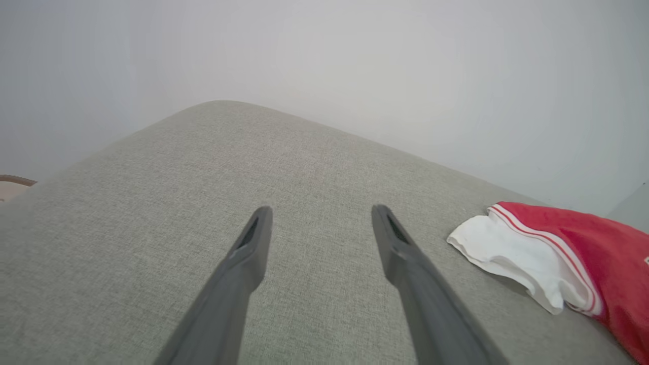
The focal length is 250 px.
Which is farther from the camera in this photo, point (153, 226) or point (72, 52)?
point (72, 52)

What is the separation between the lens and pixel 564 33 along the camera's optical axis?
0.46 meters

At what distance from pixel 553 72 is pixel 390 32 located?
34.8 centimetres

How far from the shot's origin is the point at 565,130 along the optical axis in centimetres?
54.8

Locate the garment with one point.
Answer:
(608, 244)

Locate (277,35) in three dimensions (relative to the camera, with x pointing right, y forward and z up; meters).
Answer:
(-0.100, 0.539, 0.307)

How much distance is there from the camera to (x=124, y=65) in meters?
0.63

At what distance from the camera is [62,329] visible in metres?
0.14

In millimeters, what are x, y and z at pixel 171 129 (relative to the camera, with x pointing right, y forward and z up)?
(-213, 346, 66)

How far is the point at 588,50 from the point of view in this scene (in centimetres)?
46.2

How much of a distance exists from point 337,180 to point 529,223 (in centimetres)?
24.0

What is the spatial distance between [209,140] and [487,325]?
14.26 inches

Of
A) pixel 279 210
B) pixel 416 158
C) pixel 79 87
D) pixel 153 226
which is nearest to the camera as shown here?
pixel 153 226

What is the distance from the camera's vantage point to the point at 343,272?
0.21 meters

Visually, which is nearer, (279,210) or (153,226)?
(153,226)

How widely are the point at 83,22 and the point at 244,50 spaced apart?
1.132ft

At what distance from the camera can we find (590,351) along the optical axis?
0.664ft

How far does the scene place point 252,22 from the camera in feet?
1.75
